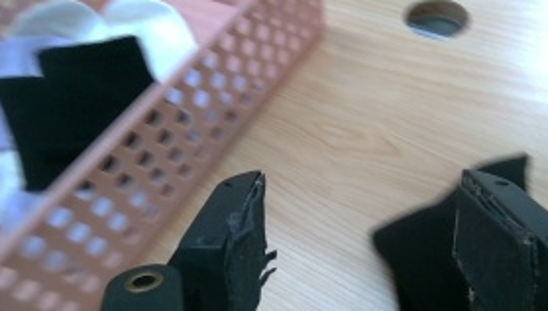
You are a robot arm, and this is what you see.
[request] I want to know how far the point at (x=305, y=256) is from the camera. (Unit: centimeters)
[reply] 23.2 centimeters, roughly.
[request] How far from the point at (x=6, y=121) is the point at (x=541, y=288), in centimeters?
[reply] My estimate is 31.5 centimeters.
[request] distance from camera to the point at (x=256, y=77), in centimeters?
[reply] Looks like 27.7 centimeters.
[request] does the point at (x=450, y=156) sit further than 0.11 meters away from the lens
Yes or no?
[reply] yes
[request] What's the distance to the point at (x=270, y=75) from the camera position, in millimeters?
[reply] About 295 millimeters.
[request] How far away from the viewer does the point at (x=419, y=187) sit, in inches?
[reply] 9.6 inches or so.
